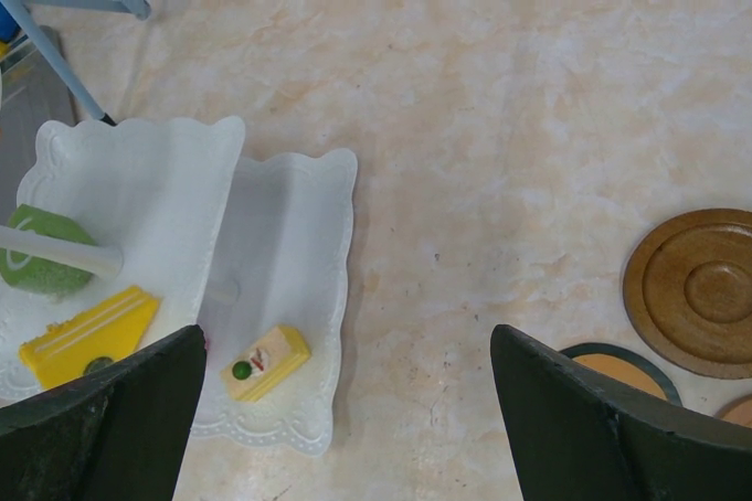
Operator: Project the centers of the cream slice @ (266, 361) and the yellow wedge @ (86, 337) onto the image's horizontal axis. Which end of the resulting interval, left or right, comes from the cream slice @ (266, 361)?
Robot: Right.
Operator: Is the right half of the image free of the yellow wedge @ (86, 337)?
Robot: Yes.
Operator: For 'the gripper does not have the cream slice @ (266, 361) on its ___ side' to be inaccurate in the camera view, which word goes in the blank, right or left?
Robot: Left.
